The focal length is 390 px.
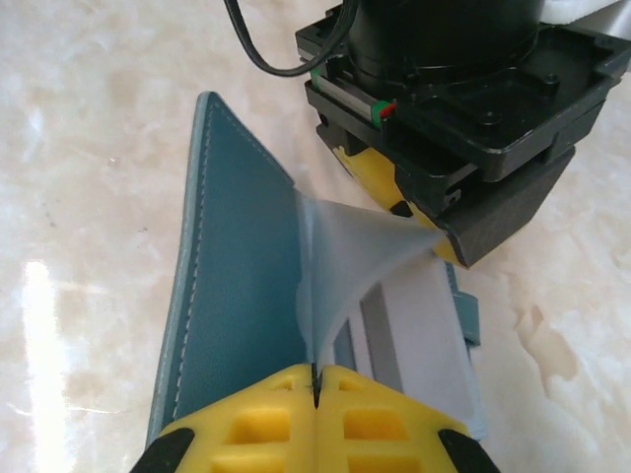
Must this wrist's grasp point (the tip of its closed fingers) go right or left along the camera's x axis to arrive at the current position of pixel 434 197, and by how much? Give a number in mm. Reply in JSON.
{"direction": "right", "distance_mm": 34}

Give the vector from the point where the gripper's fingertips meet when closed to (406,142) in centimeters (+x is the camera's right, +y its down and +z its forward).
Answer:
(2.7, -6.5, 2.3)

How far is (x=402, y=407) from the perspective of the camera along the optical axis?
2.76 inches

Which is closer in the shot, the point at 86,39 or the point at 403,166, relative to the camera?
the point at 403,166

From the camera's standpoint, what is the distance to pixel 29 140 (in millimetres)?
181

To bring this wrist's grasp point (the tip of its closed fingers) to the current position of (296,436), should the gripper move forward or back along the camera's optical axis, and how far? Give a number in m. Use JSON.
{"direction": "back", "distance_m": 0.032}

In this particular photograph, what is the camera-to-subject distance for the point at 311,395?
7.5 cm

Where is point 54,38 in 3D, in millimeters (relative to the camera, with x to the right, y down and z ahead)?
(-138, -107, 202)

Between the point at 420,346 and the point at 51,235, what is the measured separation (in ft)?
0.560

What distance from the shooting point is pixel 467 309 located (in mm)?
189

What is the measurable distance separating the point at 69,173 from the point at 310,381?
0.533ft

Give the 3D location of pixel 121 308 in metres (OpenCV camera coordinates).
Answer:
(-0.083, 0.029, 0.164)

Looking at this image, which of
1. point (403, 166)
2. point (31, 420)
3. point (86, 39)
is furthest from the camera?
point (86, 39)

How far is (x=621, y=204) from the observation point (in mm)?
242

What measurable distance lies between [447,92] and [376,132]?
24 mm

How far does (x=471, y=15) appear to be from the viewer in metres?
0.092

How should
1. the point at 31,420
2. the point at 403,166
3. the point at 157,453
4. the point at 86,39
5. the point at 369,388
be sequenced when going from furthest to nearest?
1. the point at 86,39
2. the point at 31,420
3. the point at 403,166
4. the point at 369,388
5. the point at 157,453

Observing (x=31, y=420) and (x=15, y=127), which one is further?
(x=15, y=127)

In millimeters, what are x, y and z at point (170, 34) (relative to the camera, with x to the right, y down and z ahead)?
(-83, -117, 218)

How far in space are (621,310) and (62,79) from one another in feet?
1.064

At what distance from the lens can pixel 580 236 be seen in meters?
0.227

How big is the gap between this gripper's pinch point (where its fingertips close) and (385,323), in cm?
8.8

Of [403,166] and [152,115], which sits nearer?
[403,166]

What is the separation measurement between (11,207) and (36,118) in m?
0.047

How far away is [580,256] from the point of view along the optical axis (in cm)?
22.2

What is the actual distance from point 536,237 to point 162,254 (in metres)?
0.201

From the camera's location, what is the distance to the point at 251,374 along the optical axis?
113 millimetres
